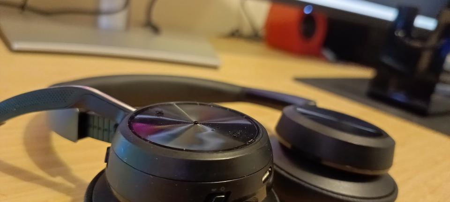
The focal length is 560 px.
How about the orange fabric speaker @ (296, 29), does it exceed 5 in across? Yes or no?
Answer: No
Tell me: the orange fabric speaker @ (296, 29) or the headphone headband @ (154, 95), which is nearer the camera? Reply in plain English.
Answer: The closer one is the headphone headband.
